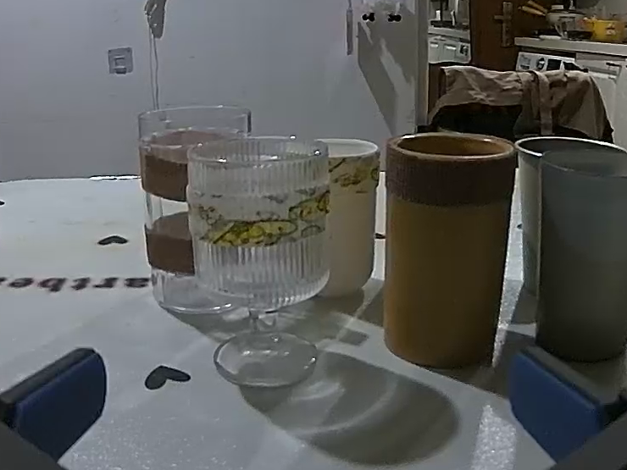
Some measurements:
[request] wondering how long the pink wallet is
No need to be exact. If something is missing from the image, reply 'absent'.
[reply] absent
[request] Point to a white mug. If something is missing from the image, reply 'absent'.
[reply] [351, 212]
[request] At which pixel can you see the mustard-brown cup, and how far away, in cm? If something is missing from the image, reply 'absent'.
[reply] [448, 250], 32 centimetres
